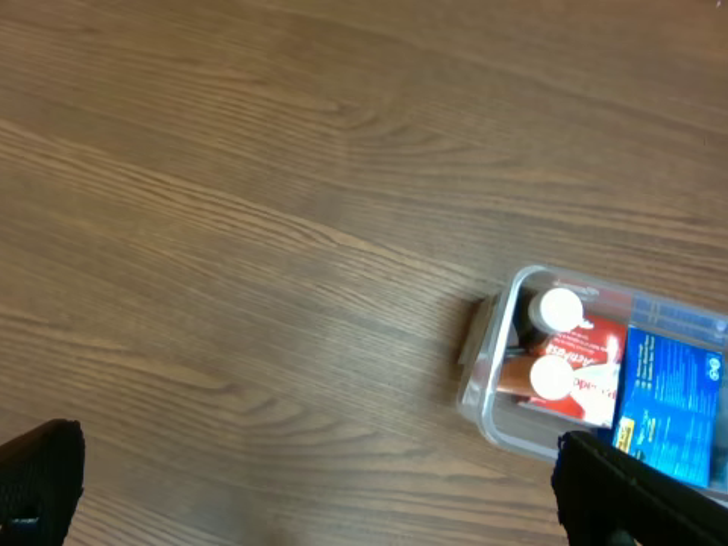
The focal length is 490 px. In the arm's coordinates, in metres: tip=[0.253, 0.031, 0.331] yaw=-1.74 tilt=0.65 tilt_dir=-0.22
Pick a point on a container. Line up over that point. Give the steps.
Container: pixel (684, 325)
Going straight down, the gripper lands at: (300, 387)
Error right in the picture ≈ 0.296 m
Error up in the picture ≈ 0.050 m
Picture right, in the arm's axes = (cos(yaw), sin(yaw)) = (cos(-1.74), sin(-1.74)) = (-0.168, -0.986)
Picture up, in the arm's axes = (-sin(yaw), cos(yaw)) = (0.986, -0.168)
Move = error right · picture right + error up · picture up = 0.296 · (-0.168, -0.986) + 0.050 · (0.986, -0.168) = (0.000, -0.300) m
Goal = tip + move = (0.253, 0.031) + (0.000, -0.300) = (0.253, -0.269) m
Distance to move = √(0.000² + (-0.300)²) = 0.300 m
Already lined up (within 0.02 m)? 0.300 ≥ 0.02, so no
